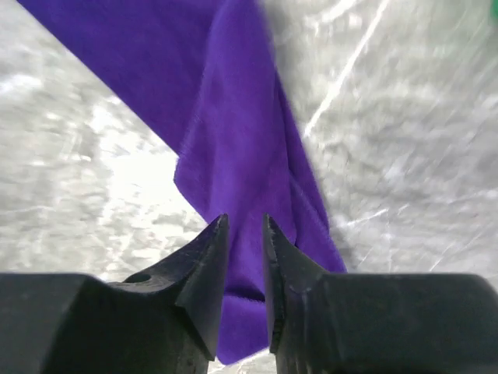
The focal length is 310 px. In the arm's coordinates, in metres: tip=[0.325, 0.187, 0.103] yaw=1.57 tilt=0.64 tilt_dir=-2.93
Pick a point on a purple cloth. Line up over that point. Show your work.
Purple cloth: pixel (189, 62)
Spot straight below the gripper: (266, 182)
Error right in the picture: about -0.056 m
Error up in the picture: about 0.086 m
Picture right, in the arm's axes = (cos(yaw), sin(yaw)) = (cos(1.57), sin(1.57)) = (0.001, 1.000)
Picture up, in the arm's axes = (-sin(yaw), cos(yaw)) = (-1.000, 0.001)
Move = error right * picture right + error up * picture up = -0.056 * (0.001, 1.000) + 0.086 * (-1.000, 0.001) = (-0.086, -0.056) m
Goal = tip + move = (0.325, 0.187) + (-0.086, -0.056) = (0.239, 0.131) m
Length of the move = sqrt((-0.086)^2 + (-0.056)^2) = 0.103 m
Lined up before the move (within 0.02 m)? 0.103 >= 0.02, so no
